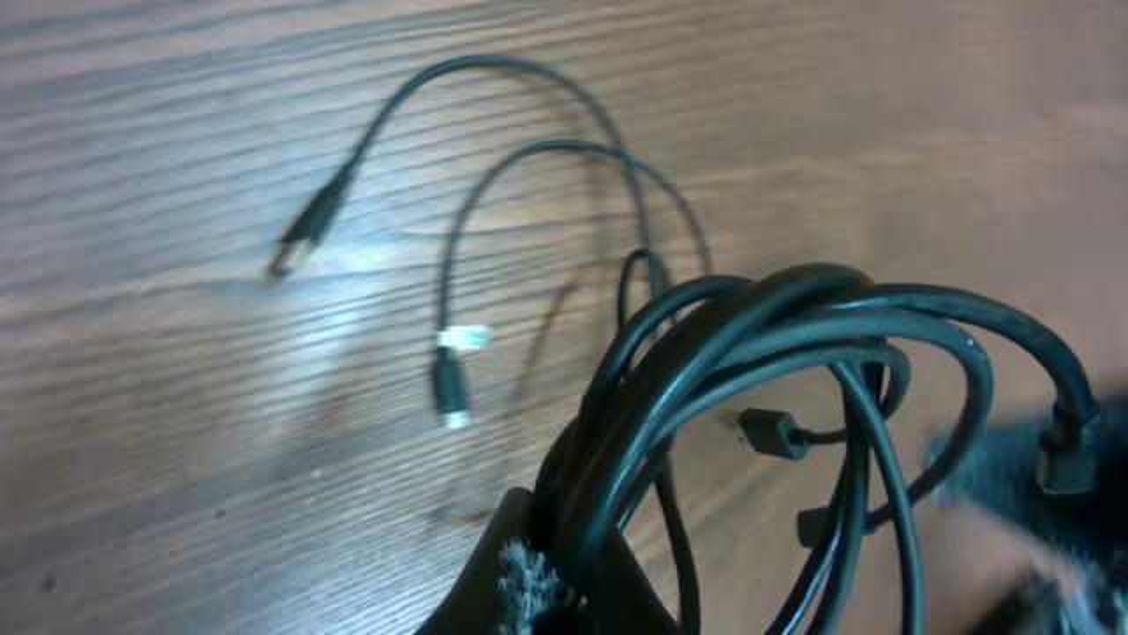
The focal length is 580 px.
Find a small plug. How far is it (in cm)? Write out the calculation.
Location: (448, 385)
Endpoints: (442, 346), (455, 428)
Apparent span = √((455 − 442)² + (428 − 346)²) = 83 px
Physical span ≈ 3.5 cm
Distance from the camera = focal length × physical span / apparent span = 580 × 3.5 / 83 = 24.5 cm
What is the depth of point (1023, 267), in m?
0.48
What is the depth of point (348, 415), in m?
0.22
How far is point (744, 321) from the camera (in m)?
0.08
